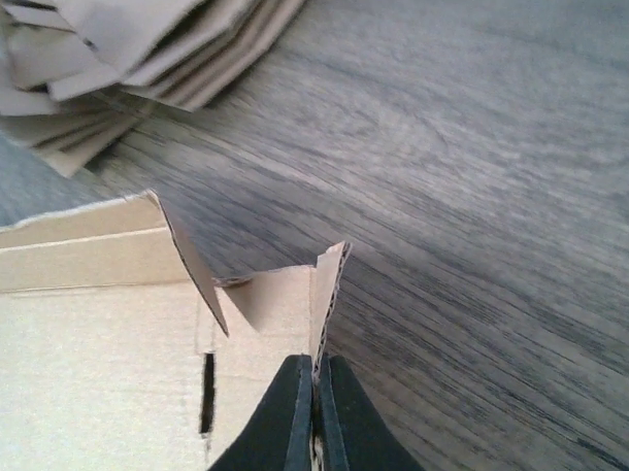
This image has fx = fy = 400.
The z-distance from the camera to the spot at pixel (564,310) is 5.3 inches.
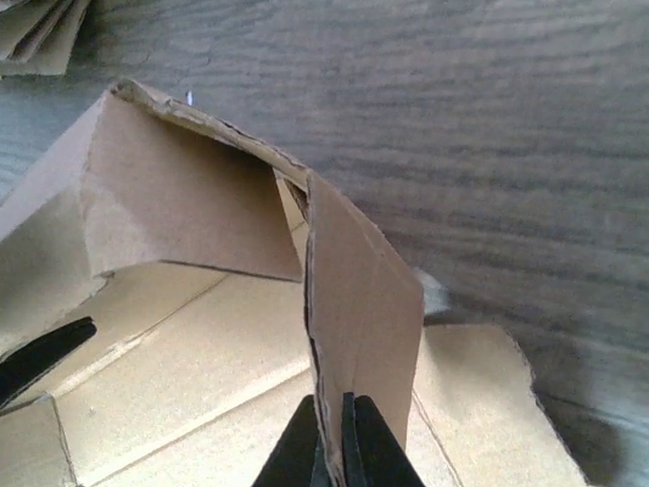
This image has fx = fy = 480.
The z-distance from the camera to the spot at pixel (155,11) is 9.3 inches.
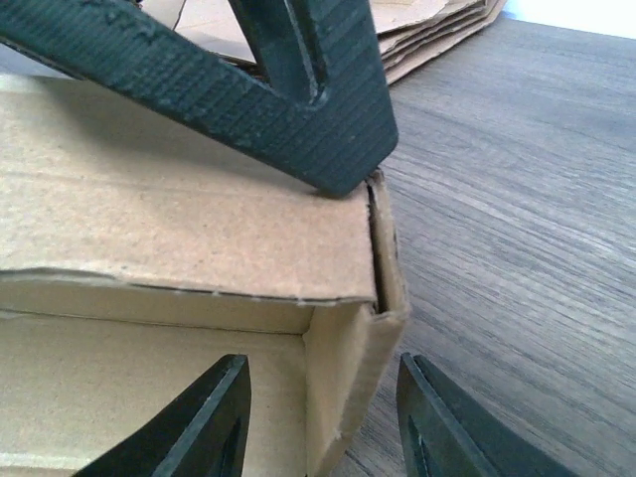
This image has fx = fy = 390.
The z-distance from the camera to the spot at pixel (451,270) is 6.8 inches.
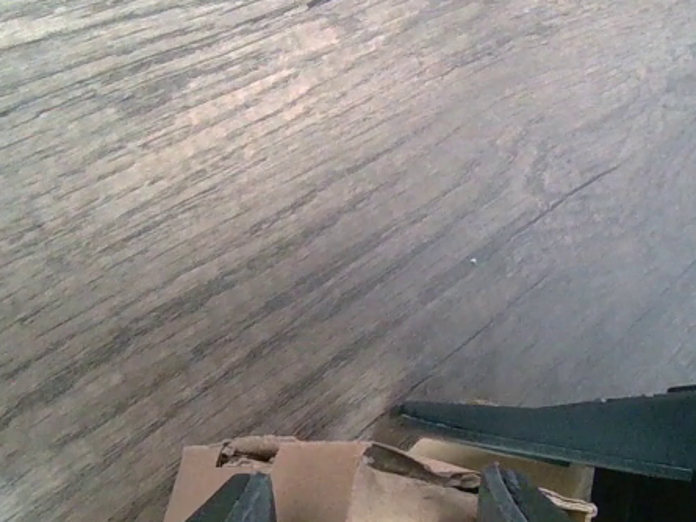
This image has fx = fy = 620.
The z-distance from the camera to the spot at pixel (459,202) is 8.6 inches.
